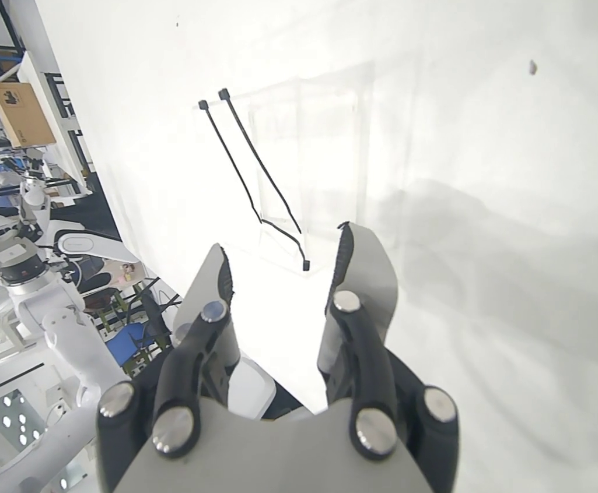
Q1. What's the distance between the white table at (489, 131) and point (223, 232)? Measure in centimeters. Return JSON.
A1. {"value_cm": 22.9}

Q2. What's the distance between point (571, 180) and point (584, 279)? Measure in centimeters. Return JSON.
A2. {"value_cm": 3.7}

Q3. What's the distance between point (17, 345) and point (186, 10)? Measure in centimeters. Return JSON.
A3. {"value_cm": 635.3}

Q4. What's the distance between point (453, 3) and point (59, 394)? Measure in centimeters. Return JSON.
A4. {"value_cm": 656.5}

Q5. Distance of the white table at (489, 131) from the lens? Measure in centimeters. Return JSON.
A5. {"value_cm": 10.4}

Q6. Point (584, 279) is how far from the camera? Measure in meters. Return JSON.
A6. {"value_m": 0.101}

